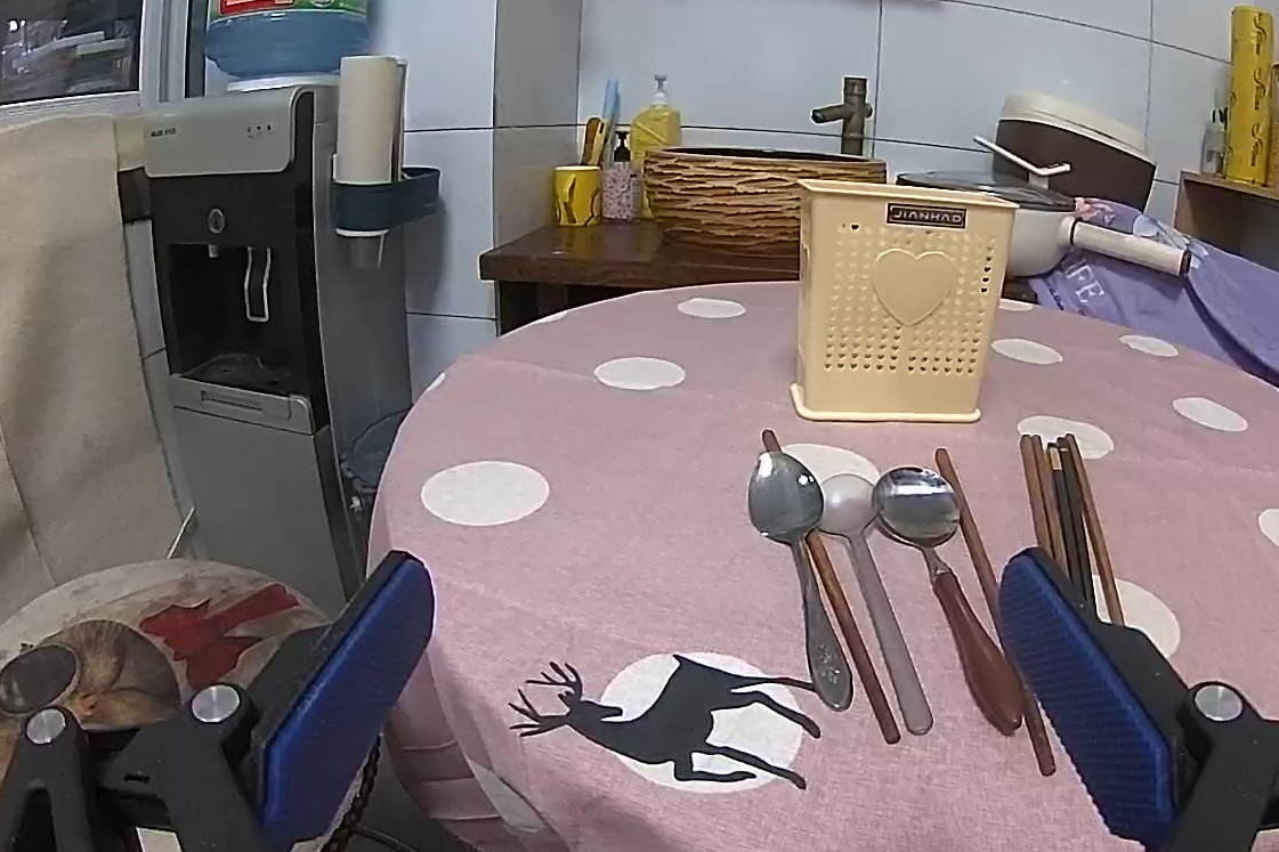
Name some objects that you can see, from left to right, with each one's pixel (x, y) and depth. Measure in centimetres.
- black water dispenser: [282, 285]; 79.3 cm
- yellow cup: [576, 189]; 120.5 cm
- metal spoon: [785, 502]; 33.5 cm
- metal spoon: [849, 512]; 34.0 cm
- cream plastic utensil holder: [900, 286]; 43.8 cm
- metal spoon: [915, 505]; 33.2 cm
- white pan: [1045, 225]; 88.5 cm

